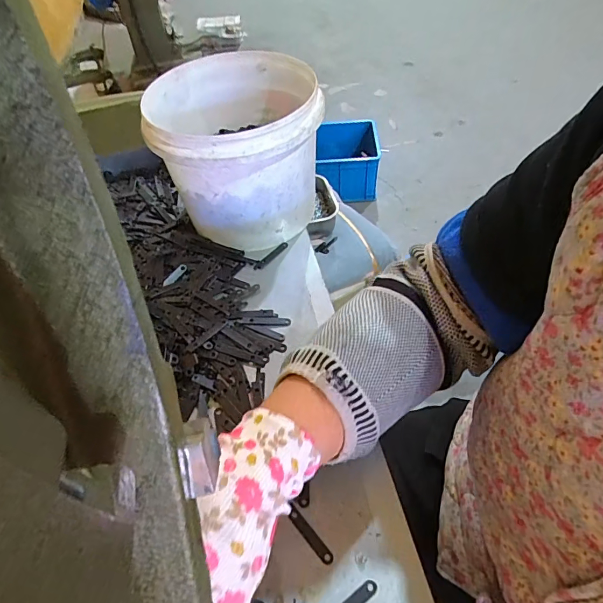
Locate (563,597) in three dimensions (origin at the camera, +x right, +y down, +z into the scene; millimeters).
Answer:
(138, 156, 221)

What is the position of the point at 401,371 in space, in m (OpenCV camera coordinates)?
(0.068, 0.047, 0.285)

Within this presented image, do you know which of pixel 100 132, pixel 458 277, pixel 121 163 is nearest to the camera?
pixel 458 277

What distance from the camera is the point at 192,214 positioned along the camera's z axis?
0.498m

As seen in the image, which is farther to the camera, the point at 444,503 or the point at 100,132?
the point at 100,132

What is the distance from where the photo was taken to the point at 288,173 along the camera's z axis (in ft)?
1.456

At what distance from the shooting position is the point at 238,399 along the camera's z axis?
380 mm

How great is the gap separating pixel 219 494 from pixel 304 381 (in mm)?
82

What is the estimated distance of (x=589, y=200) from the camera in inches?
7.44

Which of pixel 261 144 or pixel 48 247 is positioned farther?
pixel 261 144

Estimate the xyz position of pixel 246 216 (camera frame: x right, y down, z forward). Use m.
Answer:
(-0.060, -0.094, 0.460)

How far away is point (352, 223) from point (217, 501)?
76.8 centimetres

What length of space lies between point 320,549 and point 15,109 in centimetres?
31.6

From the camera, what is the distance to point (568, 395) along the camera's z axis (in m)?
0.204

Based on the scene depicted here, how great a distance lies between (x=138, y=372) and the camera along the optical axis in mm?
128

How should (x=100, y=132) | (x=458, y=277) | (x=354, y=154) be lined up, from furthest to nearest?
(x=354, y=154) → (x=100, y=132) → (x=458, y=277)

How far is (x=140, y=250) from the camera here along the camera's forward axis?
0.493m

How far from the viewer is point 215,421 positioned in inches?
14.58

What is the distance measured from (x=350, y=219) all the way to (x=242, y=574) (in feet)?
2.607

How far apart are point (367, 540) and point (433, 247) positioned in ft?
0.725

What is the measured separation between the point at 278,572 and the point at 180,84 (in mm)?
503

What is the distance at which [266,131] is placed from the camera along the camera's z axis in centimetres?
38.8

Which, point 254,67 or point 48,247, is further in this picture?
point 254,67
